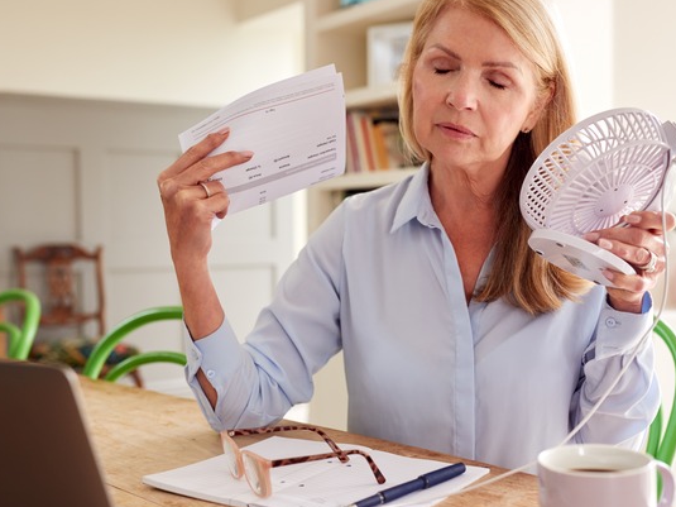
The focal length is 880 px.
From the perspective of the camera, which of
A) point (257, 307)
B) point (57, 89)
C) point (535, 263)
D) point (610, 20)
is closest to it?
point (535, 263)

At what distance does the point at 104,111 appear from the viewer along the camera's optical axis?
18.1ft

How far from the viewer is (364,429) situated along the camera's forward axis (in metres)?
1.42

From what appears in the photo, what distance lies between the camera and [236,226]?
19.9 ft

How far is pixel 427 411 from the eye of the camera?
53.0 inches

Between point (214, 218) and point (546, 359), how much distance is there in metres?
0.54

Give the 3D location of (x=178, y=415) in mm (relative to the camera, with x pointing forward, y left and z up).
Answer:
(1453, 259, -264)

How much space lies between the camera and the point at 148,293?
572 centimetres

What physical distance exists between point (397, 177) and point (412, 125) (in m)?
1.74

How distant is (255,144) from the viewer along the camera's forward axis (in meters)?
1.13

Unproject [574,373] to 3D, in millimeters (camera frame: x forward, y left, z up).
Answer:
(1330, -360, -183)

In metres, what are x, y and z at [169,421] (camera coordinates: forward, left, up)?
(1.41, 0.27, -0.27)

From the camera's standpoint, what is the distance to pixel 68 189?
546 centimetres

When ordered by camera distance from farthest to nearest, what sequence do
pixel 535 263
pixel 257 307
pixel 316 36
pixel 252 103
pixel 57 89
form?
pixel 257 307 > pixel 57 89 > pixel 316 36 > pixel 535 263 > pixel 252 103

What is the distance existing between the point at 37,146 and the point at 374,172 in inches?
110

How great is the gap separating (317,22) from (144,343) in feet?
9.13

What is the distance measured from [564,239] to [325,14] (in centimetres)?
284

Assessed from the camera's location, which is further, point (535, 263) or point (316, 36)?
point (316, 36)

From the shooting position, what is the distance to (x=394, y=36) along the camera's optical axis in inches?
134

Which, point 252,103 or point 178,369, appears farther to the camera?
point 178,369

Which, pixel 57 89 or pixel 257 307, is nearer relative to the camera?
pixel 57 89

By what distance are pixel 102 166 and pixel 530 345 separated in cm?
462

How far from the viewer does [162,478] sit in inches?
42.0
